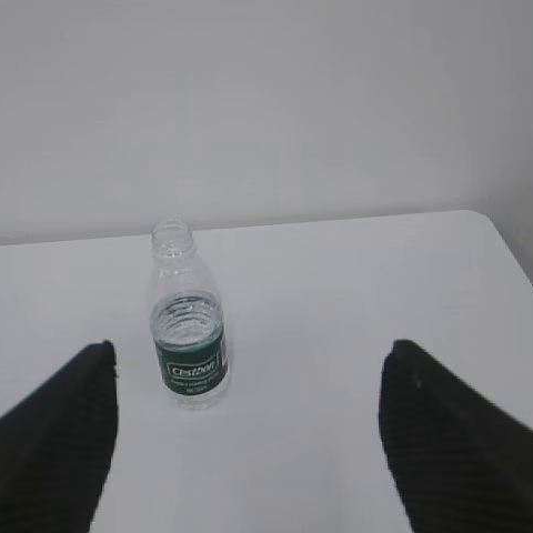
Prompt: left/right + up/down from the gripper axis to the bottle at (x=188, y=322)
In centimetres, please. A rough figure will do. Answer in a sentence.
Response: Move the gripper 4 centimeters to the left and 16 centimeters down.

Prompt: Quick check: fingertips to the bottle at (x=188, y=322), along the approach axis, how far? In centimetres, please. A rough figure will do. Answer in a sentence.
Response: Counting only the direction the gripper points, the bottle at (x=188, y=322) is ahead of the jaw tips by 26 centimeters.

